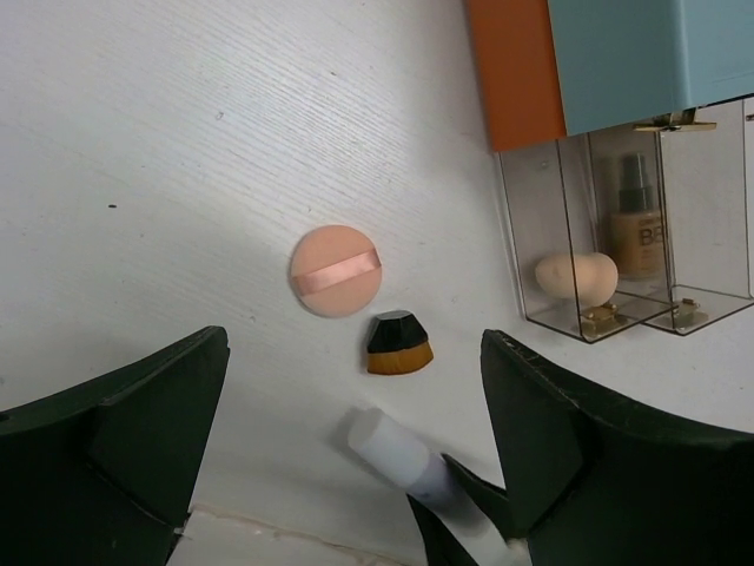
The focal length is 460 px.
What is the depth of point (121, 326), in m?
0.271
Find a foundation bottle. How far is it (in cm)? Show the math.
Position in the image: (637, 221)
Edges: (637, 152), (637, 278)
Size in the image = 278 - 152 = 126 px
Real size ≈ 9.3 cm
Distance = focal length · real size / size in the image = 460 · 9.3 / 126 = 34.0 cm
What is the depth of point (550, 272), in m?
0.312
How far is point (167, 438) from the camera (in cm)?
10.8
